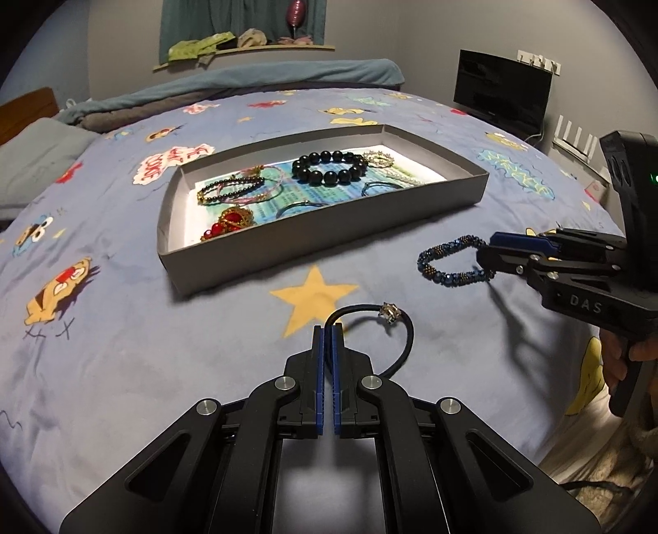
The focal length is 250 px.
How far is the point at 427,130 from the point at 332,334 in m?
0.523

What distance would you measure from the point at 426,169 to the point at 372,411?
29.6cm

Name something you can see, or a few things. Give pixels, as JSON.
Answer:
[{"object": "black hair tie", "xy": [405, 341]}]

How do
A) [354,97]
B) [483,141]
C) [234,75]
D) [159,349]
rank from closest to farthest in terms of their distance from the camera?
[159,349] → [483,141] → [354,97] → [234,75]

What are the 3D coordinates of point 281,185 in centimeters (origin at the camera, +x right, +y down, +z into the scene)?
(-5.0, -9.0, 25.2)

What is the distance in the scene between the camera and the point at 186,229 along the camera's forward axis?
20.1 centimetres

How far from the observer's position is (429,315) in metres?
0.149

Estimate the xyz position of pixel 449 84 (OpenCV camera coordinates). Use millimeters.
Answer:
(923, -1439, 1383)

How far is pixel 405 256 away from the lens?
0.177 meters

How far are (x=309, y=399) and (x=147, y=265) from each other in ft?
0.572

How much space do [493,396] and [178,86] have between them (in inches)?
53.04

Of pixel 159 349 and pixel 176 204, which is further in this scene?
pixel 176 204

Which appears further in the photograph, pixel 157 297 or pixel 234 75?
pixel 234 75

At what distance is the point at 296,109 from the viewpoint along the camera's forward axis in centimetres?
57.4

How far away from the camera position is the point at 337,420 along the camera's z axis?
0.223 feet

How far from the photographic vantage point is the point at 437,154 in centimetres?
26.7

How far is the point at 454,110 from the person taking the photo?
75.7 centimetres

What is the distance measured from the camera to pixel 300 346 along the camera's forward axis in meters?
0.135
